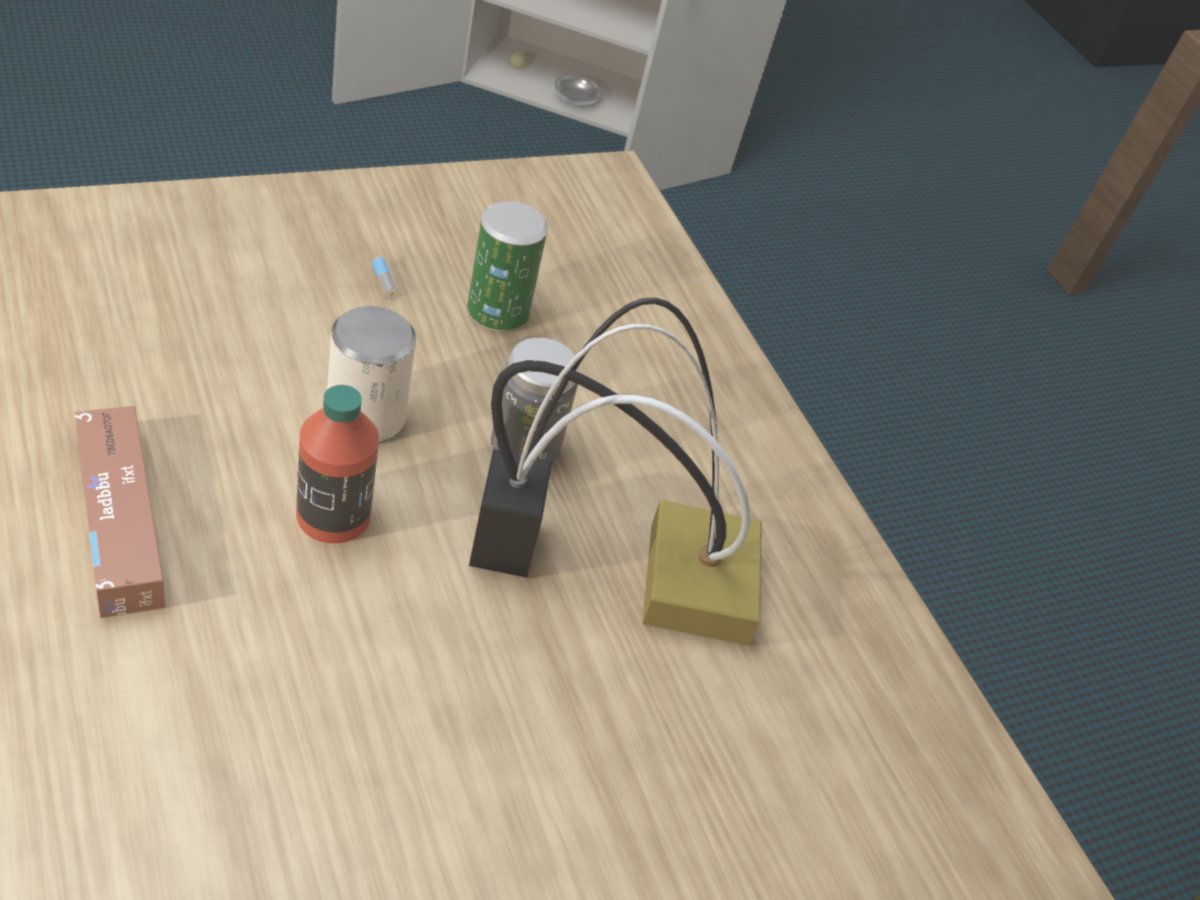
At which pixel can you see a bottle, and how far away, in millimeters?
(336,468), 1043 millimeters

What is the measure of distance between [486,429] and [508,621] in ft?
0.727

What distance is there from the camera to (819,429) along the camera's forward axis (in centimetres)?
232.5

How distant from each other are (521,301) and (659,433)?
1.083ft

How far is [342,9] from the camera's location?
8.359ft

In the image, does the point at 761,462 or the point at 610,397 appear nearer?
the point at 610,397

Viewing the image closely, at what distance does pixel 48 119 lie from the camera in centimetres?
248.4

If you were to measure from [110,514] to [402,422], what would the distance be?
27.8 centimetres

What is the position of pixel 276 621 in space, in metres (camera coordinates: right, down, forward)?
(-0.262, 0.139, 1.050)

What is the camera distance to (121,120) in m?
2.527

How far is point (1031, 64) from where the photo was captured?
346.2cm

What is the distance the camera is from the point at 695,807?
1011 mm

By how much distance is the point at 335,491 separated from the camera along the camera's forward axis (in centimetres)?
106.3

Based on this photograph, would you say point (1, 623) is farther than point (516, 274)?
No

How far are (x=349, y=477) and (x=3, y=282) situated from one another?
454 mm

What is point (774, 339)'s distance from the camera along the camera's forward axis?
2471 millimetres

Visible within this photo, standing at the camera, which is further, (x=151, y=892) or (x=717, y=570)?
(x=717, y=570)

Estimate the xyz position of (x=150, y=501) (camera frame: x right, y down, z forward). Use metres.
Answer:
(-0.368, 0.042, 1.060)
